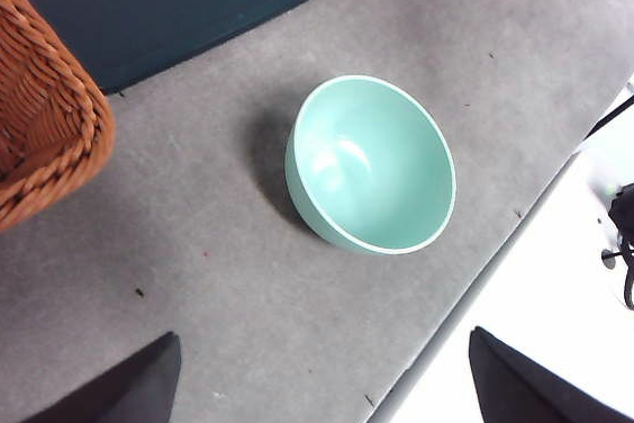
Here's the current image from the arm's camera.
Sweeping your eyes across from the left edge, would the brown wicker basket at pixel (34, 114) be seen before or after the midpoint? before
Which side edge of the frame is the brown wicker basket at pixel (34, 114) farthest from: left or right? right
